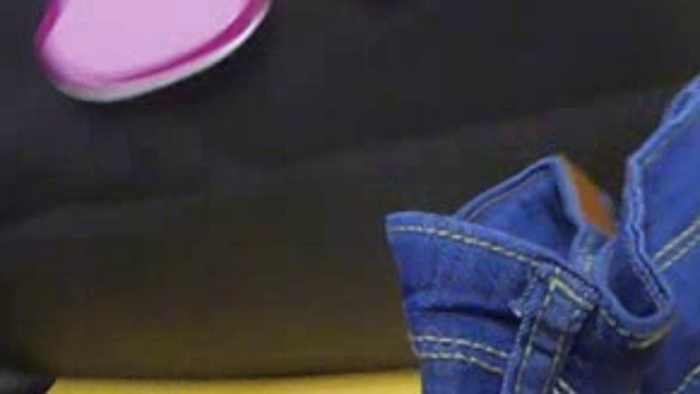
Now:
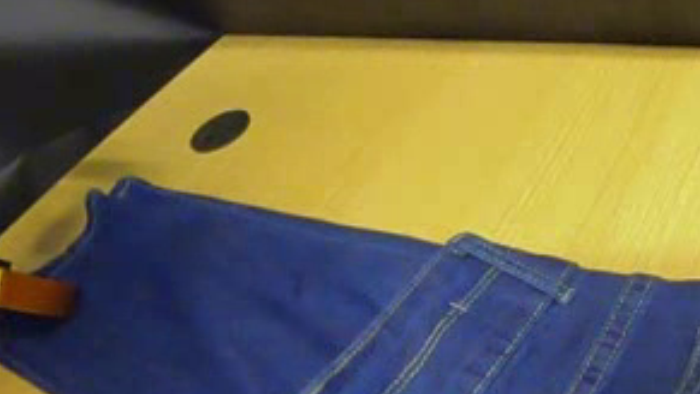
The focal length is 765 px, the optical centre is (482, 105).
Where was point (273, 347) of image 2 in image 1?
out of view
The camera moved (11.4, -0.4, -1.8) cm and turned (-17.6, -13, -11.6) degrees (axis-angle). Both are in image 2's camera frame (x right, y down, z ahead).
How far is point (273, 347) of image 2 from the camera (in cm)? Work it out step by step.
Same point in image 1: out of view, so can't triangulate
Estimated depth ≈ 38.3 cm
